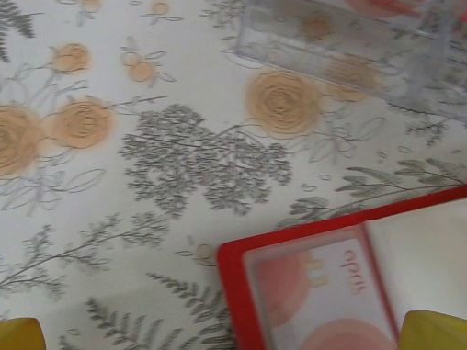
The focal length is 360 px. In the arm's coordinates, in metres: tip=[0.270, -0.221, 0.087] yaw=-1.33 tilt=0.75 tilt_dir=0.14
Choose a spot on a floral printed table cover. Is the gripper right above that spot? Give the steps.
Floral printed table cover: pixel (102, 143)
Spot straight below the gripper: (206, 323)
Error right in the image ≈ -0.053 m
Error up in the image ≈ 0.088 m
Image right, in the arm's axes = (cos(yaw), sin(yaw)) = (cos(-1.33), sin(-1.33)) = (0.238, -0.971)
Image up, in the arm's axes = (-sin(yaw), cos(yaw)) = (0.971, 0.238)
Move = error right * image right + error up * image up = -0.053 * (0.238, -0.971) + 0.088 * (0.971, 0.238) = (0.073, 0.072) m
Target = tip + move = (0.270, -0.221) + (0.073, 0.072) = (0.343, -0.149) m
Distance to move = sqrt(0.073^2 + 0.072^2) = 0.103 m
Lined up (within 0.02 m)? 0.103 >= 0.02, so no
